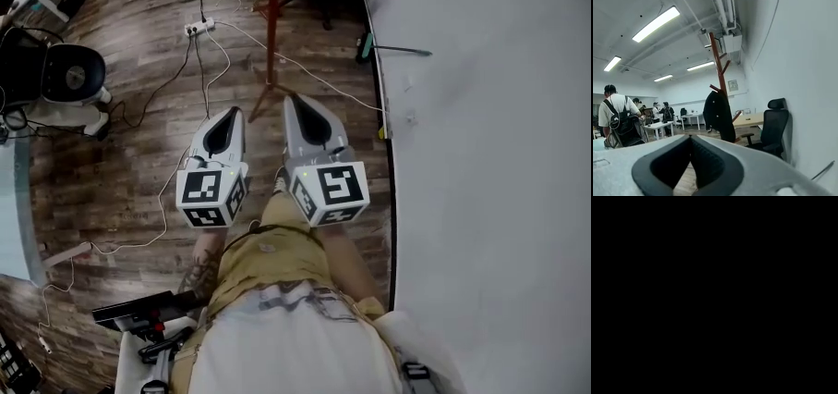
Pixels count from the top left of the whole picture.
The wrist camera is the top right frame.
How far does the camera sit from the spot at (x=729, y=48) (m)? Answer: ~2.762m
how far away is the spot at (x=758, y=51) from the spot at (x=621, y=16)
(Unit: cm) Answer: ~352.2cm
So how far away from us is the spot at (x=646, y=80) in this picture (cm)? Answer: ~431.3cm
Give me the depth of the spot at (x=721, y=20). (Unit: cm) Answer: ~170.7cm
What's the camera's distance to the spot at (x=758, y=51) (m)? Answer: ~1.990m
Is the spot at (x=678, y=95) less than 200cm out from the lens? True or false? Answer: false
